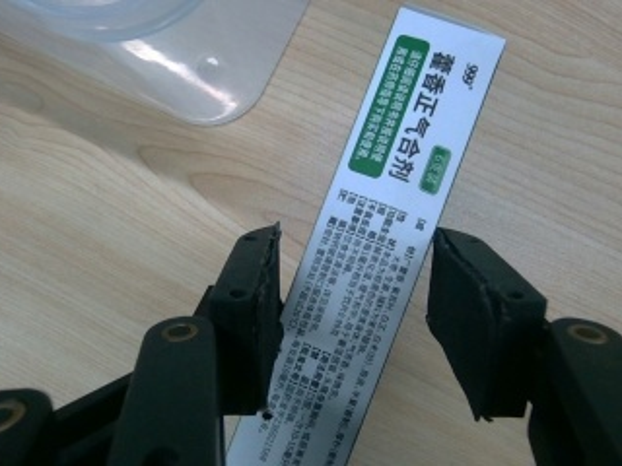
Estimate the camera's range to the point at 397,66. Roughly is fine.

I'd say 10 centimetres.

hey which is further back, the point at 414,140 or the point at 484,24

The point at 484,24, by depth.

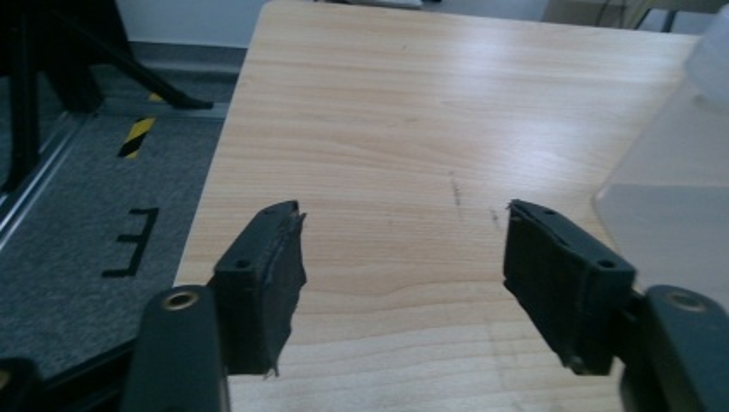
Estimate the camera's range to the point at 109,91. Roughly is fine.

I'd say 121 centimetres.

hey which is further back, the point at 100,150 or the point at 638,114

The point at 100,150, by depth.

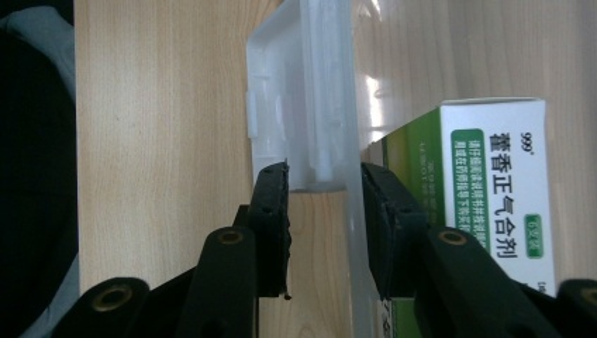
Estimate the camera's range to the point at 237,110. Roughly is fine.

I'd say 18 centimetres.

hey which is further back, the point at 462,140 or the point at 65,107

The point at 65,107, by depth.

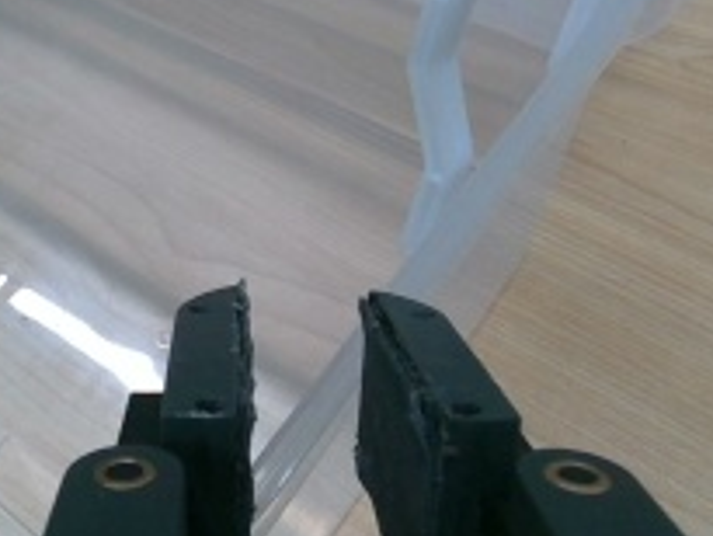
Estimate the camera's range to the point at 631,509. Roughly is fine.

I'd say 7 centimetres.

hey which is further back, the point at 436,349 or the point at 711,325

The point at 711,325, by depth.

